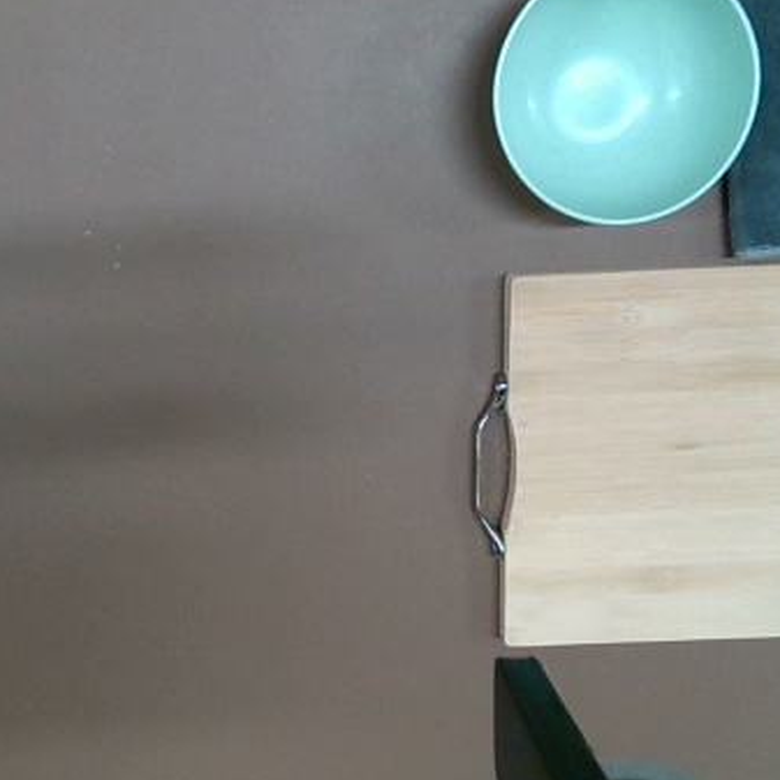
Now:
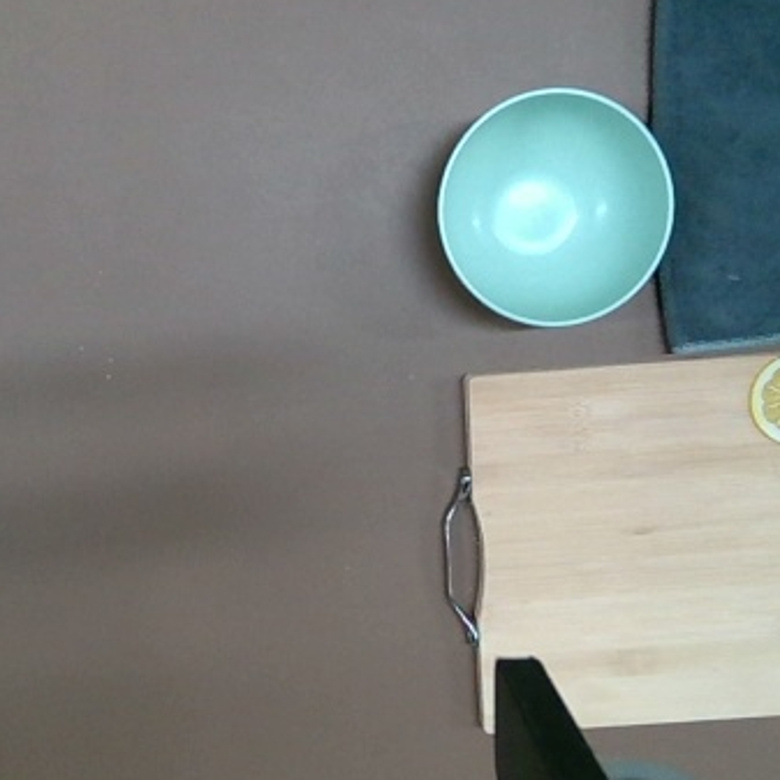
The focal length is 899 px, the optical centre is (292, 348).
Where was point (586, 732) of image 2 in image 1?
[609, 647]
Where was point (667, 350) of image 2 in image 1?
[729, 254]
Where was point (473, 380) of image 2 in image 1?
[516, 280]
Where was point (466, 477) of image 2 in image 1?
[501, 385]
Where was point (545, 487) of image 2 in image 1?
[586, 397]
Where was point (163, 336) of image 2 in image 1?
[177, 222]
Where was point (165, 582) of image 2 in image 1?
[176, 484]
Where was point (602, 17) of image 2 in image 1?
out of view
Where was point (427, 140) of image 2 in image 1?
[480, 7]
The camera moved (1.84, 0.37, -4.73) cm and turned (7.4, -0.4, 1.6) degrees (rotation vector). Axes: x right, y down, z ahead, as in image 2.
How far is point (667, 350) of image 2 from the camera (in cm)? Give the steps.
Same point in image 1: (729, 254)
Lens distortion: small
With the camera's turn undone = (729, 254) rotated by (-7.4, 0.4, -1.6) degrees = (733, 358)
Shift in x = 733 − 667 = 66 px
Pixels from centre = 733 − 292 = 441 px
Depth = (focal length × move right − pixels from centre × move ahead) ÷ shift = (899 × 1.84 − 441 × (-4.73)) ÷ 66 = (1654.16 − (-2085.93)) ÷ 66 = 3740.09 ÷ 66 = 56.7 cm
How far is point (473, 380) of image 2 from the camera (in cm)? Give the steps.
Same point in image 1: (516, 280)
Lens distortion: small
With the camera's turn undone = (516, 280) rotated by (-7.4, 0.4, -1.6) degrees = (522, 390)
Shift in x = 522 − 473 = 49 px
Pixels from centre = 522 − 292 = 230 px
Depth = (focal length × move right − pixels from centre × move ahead) ÷ shift = (899 × 1.84 − 230 × (-4.73)) ÷ 49 = (1654.16 − (-1087.9)) ÷ 49 = 2742.06 ÷ 49 = 56.0 cm
